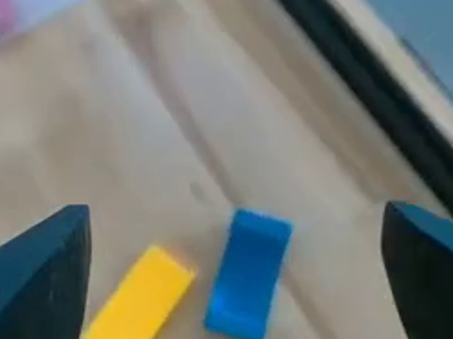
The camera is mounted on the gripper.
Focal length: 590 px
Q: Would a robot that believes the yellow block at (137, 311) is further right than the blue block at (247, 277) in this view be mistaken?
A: yes
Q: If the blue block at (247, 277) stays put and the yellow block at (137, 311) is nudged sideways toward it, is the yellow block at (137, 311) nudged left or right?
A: right
